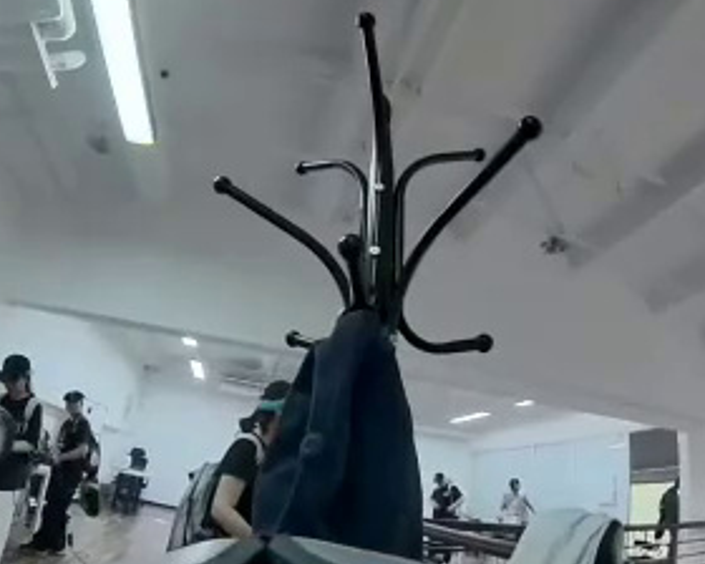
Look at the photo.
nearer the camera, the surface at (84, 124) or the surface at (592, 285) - the surface at (84, 124)
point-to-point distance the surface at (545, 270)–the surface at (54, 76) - 4.31 m
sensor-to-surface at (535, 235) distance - 3.59 m
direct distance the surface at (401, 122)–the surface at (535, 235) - 1.79 m
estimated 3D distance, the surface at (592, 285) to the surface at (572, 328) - 0.54 m
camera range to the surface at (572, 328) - 3.91 m
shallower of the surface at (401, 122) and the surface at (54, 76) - the surface at (54, 76)
